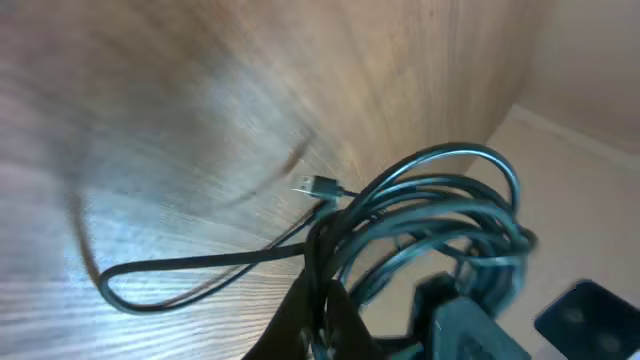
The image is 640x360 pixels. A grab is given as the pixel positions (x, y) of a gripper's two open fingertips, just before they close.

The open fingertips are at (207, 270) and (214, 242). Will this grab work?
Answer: Yes

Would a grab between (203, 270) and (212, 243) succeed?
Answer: Yes

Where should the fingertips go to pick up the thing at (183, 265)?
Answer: [[198, 271], [207, 245]]

